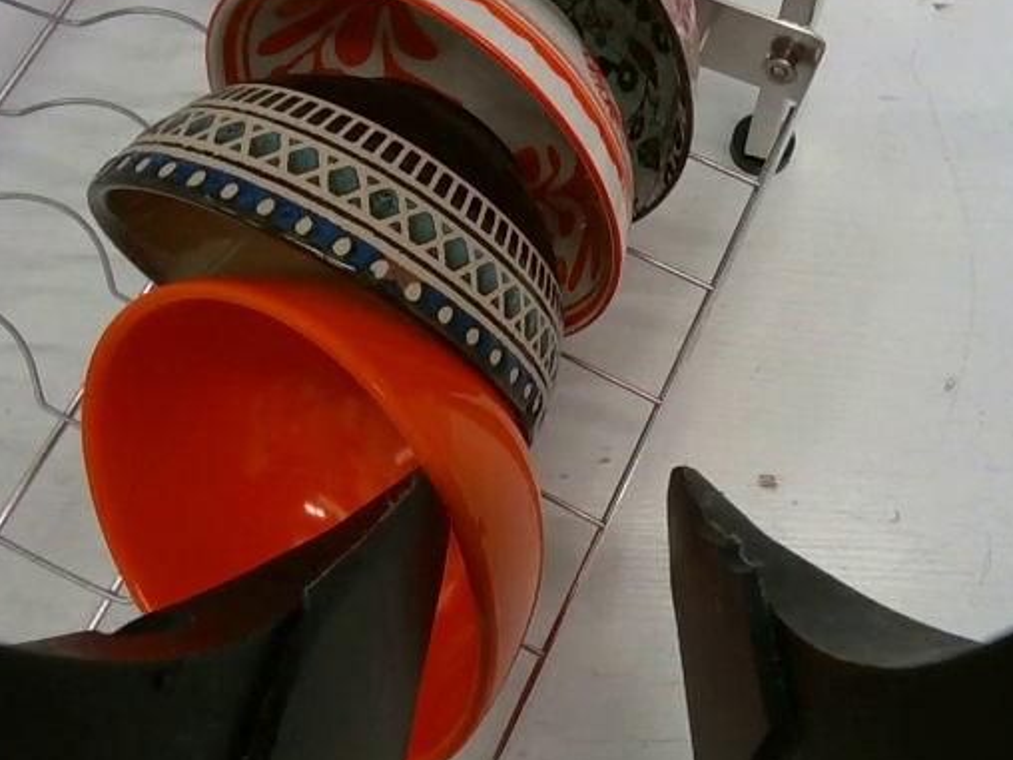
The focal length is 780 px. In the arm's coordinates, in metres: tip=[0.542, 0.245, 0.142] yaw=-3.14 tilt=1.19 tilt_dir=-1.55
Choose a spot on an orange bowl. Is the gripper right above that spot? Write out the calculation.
Orange bowl: at (256, 407)
Spot straight below the gripper: (590, 553)
Error right in the picture ≈ -0.075 m
Error up in the picture ≈ 0.024 m
Picture right, in the arm's axes = (cos(yaw), sin(yaw)) = (cos(-3.14), sin(-3.14)) = (-1.000, -0.002)
Picture up, in the arm's axes = (-sin(yaw), cos(yaw)) = (0.002, -1.000)
Move = error right × picture right + error up × picture up = -0.075 × (-1.000, -0.002) + 0.024 × (0.002, -1.000) = (0.075, -0.024) m
New position = tip + move = (0.542, 0.245) + (0.075, -0.024) = (0.617, 0.221) m
Length of the move = √(0.075² + (-0.024)²) = 0.079 m
Lined up (within 0.02 m)? 0.079 ≥ 0.02, so no
